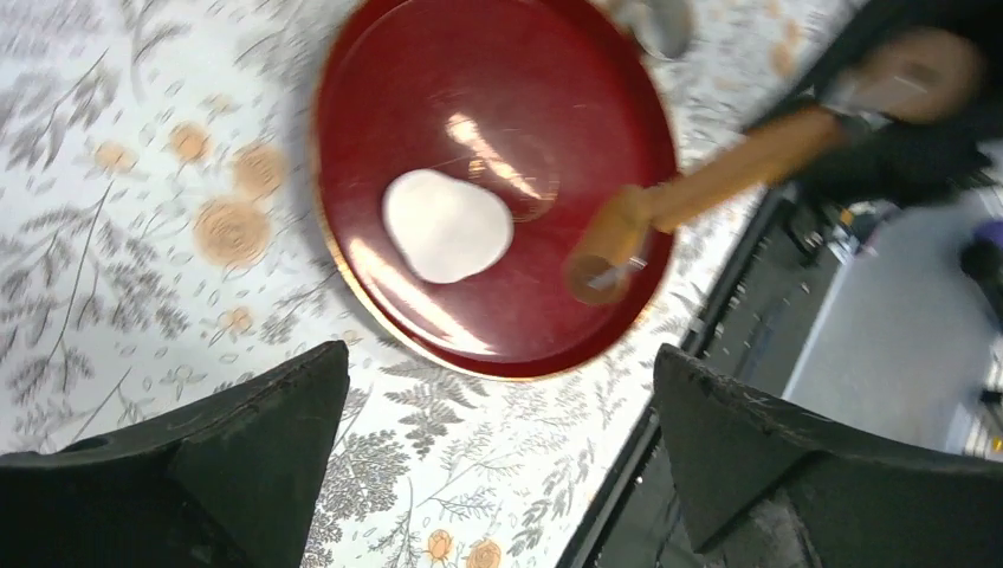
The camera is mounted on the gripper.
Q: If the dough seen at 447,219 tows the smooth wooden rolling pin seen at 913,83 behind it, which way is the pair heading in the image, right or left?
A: Left.
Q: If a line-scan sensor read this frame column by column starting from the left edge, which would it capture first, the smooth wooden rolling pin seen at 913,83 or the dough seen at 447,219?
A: The dough.
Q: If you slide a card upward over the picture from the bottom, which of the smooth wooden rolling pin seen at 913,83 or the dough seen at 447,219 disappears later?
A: The smooth wooden rolling pin.
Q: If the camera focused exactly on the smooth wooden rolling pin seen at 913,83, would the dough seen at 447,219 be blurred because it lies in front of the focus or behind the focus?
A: Behind the focus.
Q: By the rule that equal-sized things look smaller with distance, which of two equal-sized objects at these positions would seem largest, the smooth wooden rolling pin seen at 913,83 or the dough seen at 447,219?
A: The smooth wooden rolling pin.
